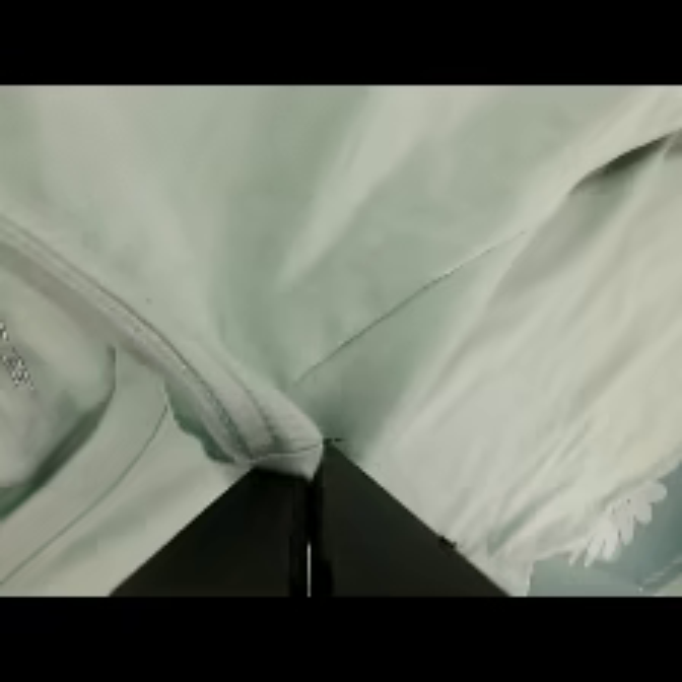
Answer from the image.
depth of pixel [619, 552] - 19.0 in
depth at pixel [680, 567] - 20.9 in
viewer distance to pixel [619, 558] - 19.1 in
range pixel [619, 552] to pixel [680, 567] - 3.3 in
